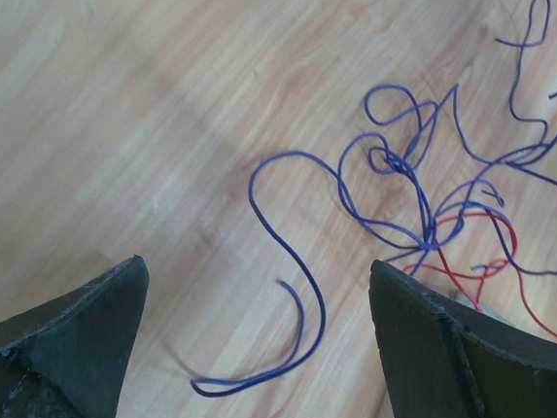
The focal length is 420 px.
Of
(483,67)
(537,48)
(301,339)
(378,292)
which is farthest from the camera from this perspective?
(537,48)

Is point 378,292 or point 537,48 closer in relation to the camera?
point 378,292

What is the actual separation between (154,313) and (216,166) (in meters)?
0.07

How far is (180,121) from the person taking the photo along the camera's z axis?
0.571ft

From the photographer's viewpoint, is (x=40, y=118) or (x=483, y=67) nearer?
(x=40, y=118)

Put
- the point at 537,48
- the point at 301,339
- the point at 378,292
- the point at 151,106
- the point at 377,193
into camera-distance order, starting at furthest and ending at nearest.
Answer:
1. the point at 537,48
2. the point at 377,193
3. the point at 301,339
4. the point at 151,106
5. the point at 378,292

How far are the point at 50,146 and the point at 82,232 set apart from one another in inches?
1.30

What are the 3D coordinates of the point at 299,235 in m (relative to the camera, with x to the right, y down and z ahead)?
(0.010, 0.013, 0.210)

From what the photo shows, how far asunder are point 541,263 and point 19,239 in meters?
0.37

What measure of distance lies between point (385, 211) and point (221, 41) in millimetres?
129

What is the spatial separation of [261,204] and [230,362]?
7.4cm

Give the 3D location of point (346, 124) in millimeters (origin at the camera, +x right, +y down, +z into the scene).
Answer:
(36, -45, 226)

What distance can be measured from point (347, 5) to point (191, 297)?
0.558ft

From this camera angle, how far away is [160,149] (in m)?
0.17

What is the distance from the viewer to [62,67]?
149 mm

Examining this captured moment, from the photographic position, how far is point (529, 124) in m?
0.33

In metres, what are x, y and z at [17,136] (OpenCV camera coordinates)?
(-0.090, -0.025, 0.141)

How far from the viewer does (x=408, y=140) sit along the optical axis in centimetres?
25.4

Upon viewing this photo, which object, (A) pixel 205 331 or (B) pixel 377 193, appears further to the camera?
(B) pixel 377 193

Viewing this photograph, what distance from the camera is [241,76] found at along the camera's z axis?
190mm

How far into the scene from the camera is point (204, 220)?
18.1 centimetres

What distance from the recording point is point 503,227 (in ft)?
1.03

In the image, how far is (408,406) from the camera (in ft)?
0.36
